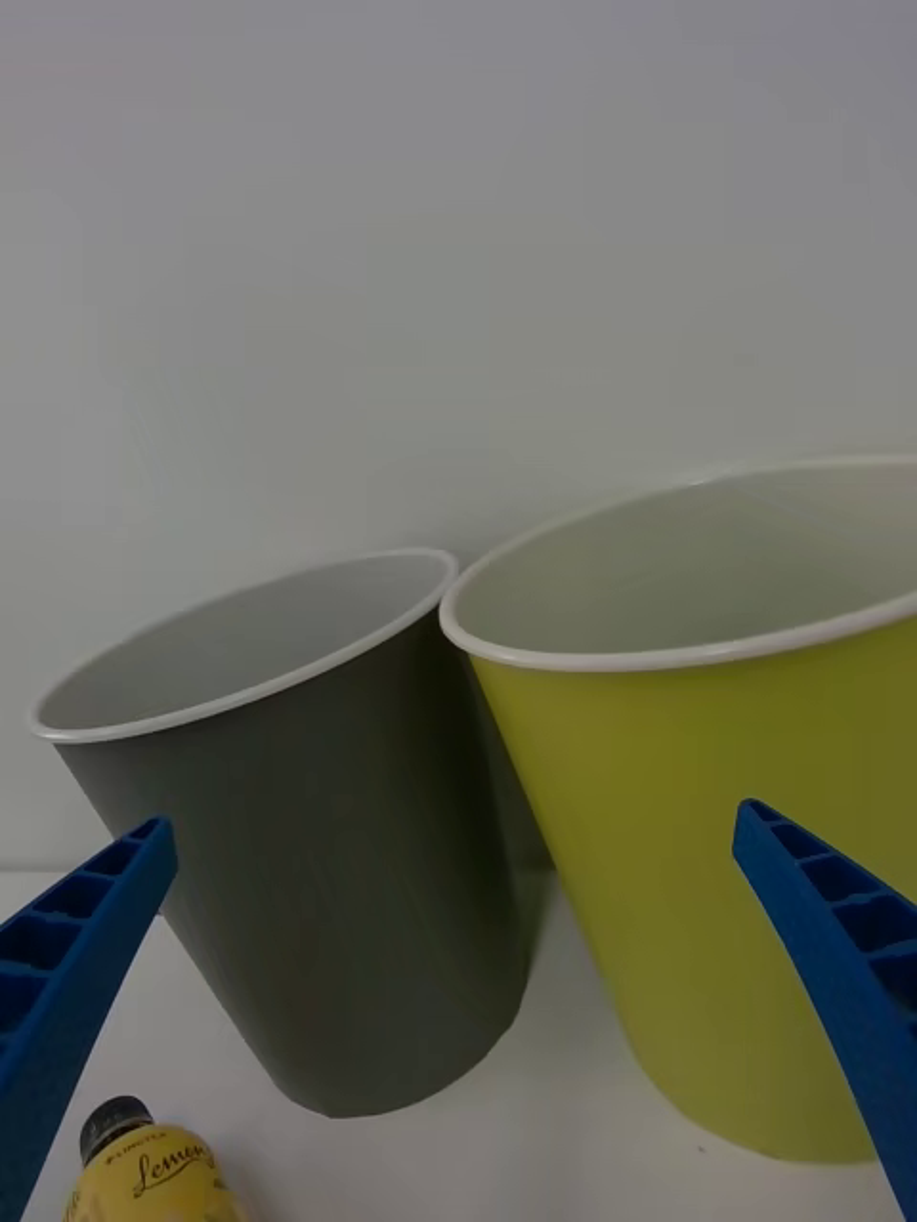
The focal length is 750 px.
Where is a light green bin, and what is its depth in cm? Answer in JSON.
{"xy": [660, 841], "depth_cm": 23.6}
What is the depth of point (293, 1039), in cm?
34.3
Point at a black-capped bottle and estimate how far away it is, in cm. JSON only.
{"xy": [155, 1175], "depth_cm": 28.6}
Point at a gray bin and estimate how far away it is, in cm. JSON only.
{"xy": [308, 860], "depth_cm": 29.8}
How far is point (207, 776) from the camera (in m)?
0.276
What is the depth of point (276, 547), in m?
0.467
